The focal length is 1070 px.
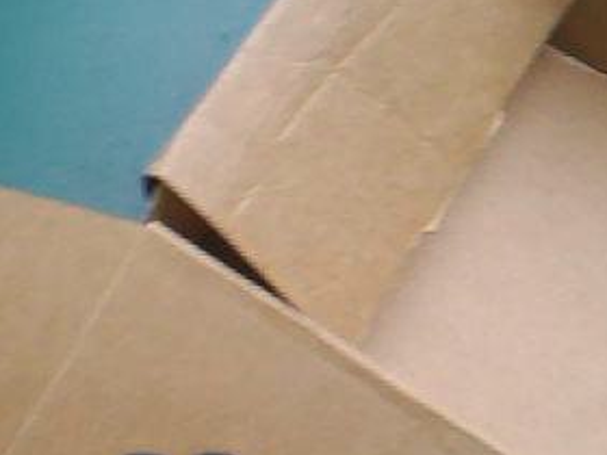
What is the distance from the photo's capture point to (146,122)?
441mm

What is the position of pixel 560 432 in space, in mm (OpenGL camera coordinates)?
(94, -76, -413)

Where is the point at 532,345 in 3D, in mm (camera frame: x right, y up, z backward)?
(86, -45, -424)

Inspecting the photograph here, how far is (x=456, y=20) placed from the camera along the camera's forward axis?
39.3cm

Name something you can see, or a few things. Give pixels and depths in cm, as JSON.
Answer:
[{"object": "open tray", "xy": [605, 302], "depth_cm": 43.4}]

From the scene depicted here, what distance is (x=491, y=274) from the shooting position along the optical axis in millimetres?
432

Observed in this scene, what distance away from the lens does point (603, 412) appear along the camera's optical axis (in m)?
0.418

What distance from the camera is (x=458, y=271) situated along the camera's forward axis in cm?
43.1

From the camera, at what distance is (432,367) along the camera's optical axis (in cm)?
41.6

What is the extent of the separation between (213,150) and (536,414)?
0.171 meters

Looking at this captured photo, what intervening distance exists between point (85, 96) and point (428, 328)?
0.553ft

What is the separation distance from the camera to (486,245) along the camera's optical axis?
43.6 centimetres

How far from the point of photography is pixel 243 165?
1.100 feet

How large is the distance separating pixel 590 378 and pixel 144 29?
0.750 feet
